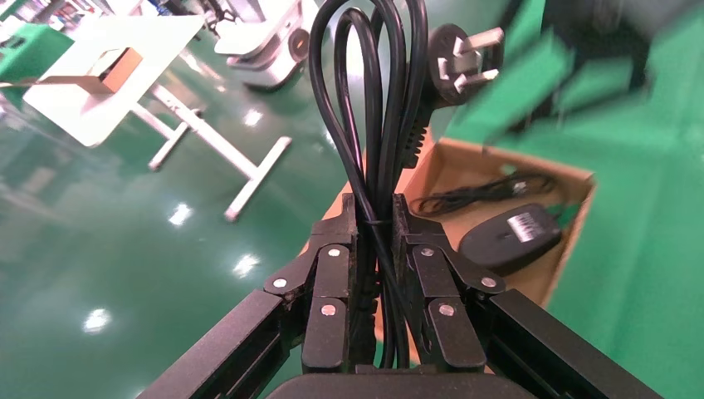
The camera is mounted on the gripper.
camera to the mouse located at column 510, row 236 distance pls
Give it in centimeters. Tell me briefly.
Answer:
Depth: 35 cm.
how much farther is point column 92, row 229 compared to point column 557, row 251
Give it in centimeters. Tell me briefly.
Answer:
184 cm.
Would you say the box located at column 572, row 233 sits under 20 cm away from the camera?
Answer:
nope
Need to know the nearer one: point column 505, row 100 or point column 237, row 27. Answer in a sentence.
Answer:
Point column 505, row 100 sits closer.
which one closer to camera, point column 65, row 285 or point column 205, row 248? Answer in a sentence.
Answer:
Pretty sure it's point column 205, row 248.
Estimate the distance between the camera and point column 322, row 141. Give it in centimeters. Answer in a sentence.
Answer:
I'd say 177 cm.
